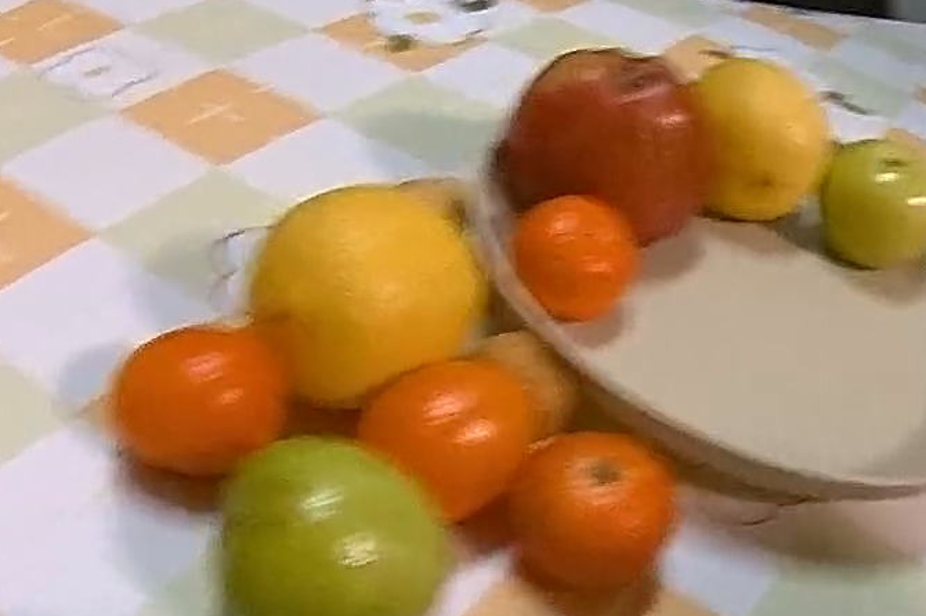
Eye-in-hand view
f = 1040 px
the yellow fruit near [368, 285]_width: 5.5 cm
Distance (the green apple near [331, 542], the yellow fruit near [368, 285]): 7.0 cm
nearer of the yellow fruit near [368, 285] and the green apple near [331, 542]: the green apple
